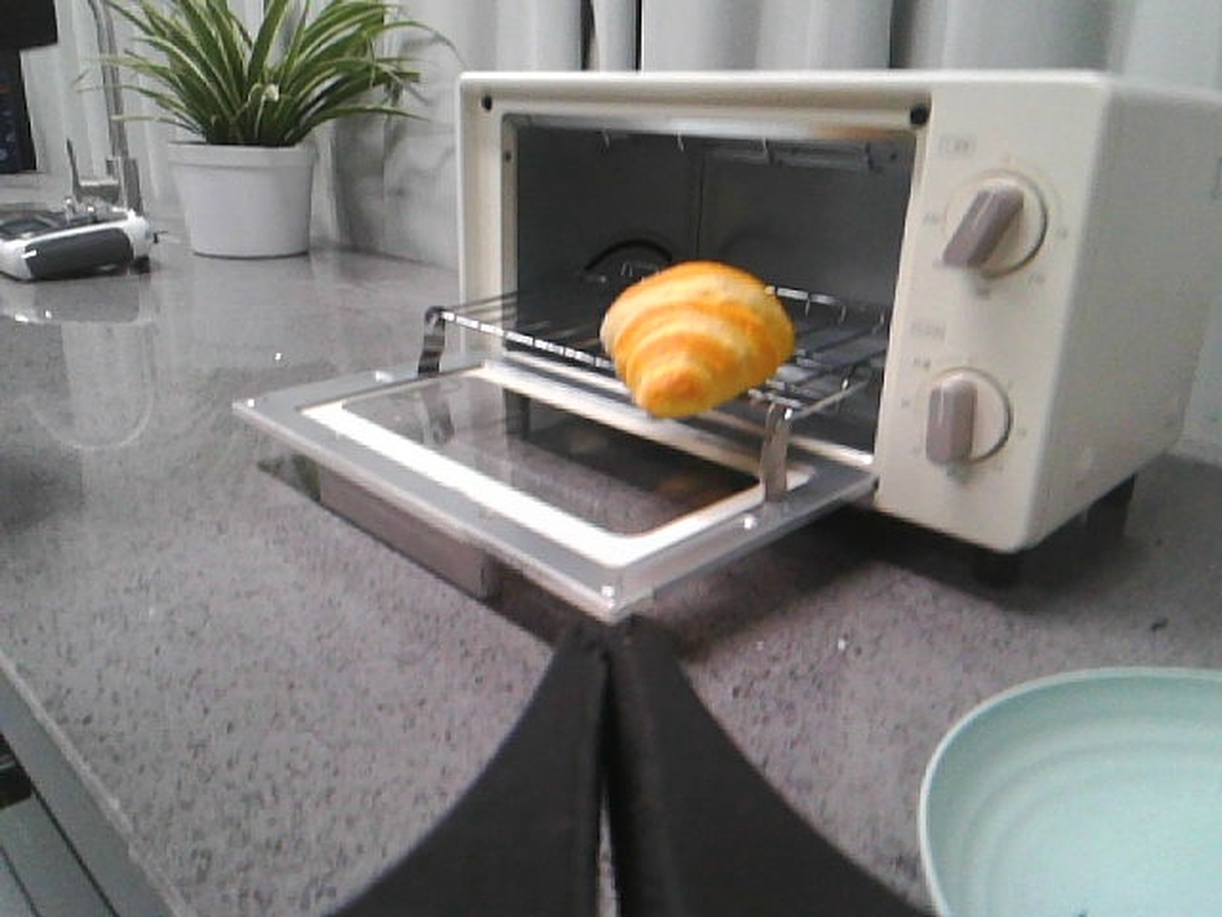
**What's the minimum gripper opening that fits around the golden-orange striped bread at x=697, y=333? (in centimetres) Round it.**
7 centimetres

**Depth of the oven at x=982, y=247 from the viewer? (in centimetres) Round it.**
34 centimetres

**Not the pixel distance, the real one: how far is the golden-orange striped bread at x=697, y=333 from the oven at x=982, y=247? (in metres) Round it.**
0.11 metres

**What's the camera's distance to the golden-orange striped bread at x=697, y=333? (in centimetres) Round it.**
37 centimetres

